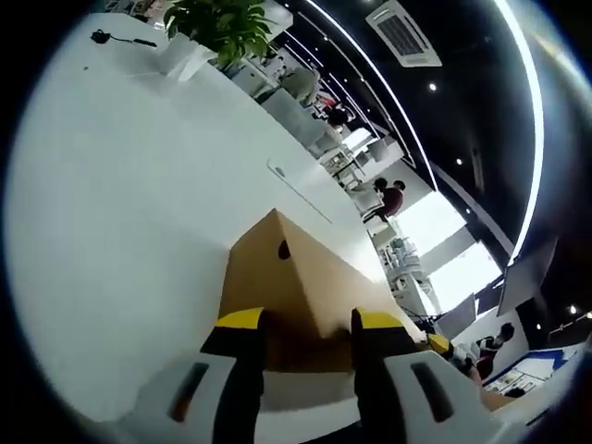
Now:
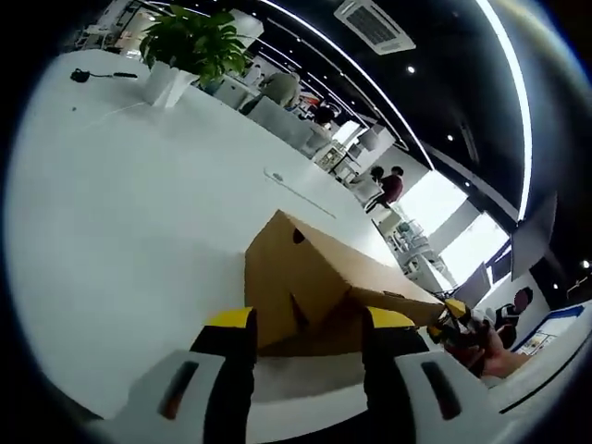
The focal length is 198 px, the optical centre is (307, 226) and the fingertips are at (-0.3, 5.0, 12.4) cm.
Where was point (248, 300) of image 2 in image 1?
[224, 303]
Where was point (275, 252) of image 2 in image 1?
[262, 256]
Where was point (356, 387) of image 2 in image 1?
[342, 402]
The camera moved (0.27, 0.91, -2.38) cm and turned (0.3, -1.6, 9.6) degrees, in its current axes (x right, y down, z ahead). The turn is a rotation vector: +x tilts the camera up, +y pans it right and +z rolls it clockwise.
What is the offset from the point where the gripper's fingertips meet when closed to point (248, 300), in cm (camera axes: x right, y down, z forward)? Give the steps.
Match in image 1: (224, 303)
Lens distortion: too large to triangulate
Depth ~ 21.6 cm
Right of the camera ~ -7.0 cm
Down from the camera ~ 8.8 cm
Offset = (right, down, depth) - fingertips = (-7.0, 8.8, 21.6) - (-0.3, 5.0, 12.4) = (-6.7, 3.8, 9.2) cm
Between the fingers? no
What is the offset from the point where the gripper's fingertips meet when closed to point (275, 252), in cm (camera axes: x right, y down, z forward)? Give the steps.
Match in image 1: (262, 256)
Lens distortion: too large to triangulate
Depth ~ 20.5 cm
Right of the camera = (x - centre x) * depth / focal length = (275 - 307) * 20.5 / 198 = -3.3 cm
Down from the camera = (y - centre y) * depth / focal length = (252 - 226) * 20.5 / 198 = 2.7 cm
Offset = (right, down, depth) - fingertips = (-3.3, 2.7, 20.5) - (-0.3, 5.0, 12.4) = (-3.0, -2.3, 8.1) cm
Between the fingers? no
